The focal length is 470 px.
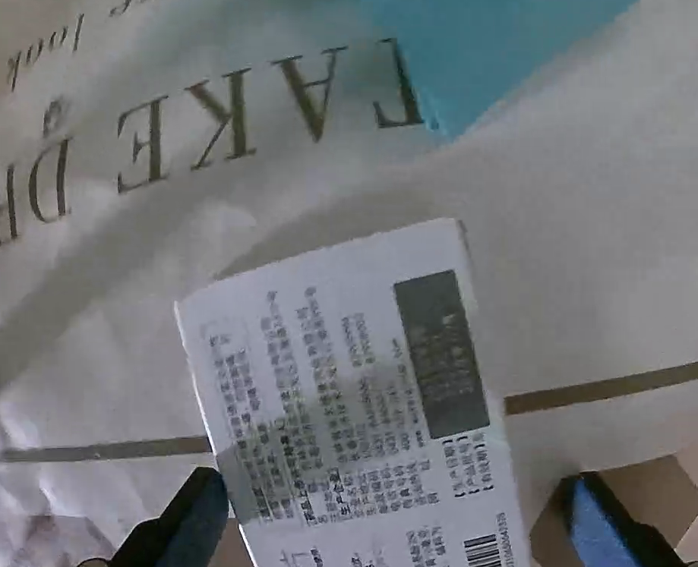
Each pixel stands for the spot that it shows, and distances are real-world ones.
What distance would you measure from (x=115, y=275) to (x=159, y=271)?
1.8 cm

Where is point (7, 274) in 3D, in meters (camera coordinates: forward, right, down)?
(0.153, -0.137, -0.010)

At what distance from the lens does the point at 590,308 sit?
12.0cm

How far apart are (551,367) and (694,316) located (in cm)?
5.1

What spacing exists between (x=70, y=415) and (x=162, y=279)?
6.2 centimetres

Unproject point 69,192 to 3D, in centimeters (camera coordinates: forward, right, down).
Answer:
(15.3, -10.5, -3.8)

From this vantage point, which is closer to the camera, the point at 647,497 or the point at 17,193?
the point at 647,497

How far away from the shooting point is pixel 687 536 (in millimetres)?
112

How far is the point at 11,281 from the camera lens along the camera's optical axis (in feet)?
0.50

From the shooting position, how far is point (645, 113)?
120 millimetres

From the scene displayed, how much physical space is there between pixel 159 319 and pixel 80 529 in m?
0.09

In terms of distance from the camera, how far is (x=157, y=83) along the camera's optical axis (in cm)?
15.2

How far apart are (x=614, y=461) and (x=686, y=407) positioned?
2.9 centimetres

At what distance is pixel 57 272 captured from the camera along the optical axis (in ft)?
0.49

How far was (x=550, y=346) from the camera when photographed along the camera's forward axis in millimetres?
121

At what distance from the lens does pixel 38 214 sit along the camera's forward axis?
0.15 meters

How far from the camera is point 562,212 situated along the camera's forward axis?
0.12 metres

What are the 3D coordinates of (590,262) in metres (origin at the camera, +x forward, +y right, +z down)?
(0.121, 0.068, -0.008)

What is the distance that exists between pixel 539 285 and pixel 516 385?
2.9 cm
